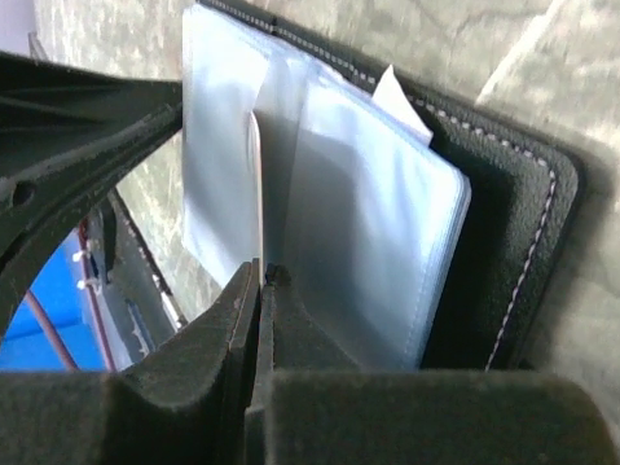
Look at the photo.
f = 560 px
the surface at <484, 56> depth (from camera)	10.0 centimetres.
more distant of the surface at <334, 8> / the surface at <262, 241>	The surface at <262, 241>.
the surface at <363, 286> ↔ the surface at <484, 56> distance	5.6 centimetres.
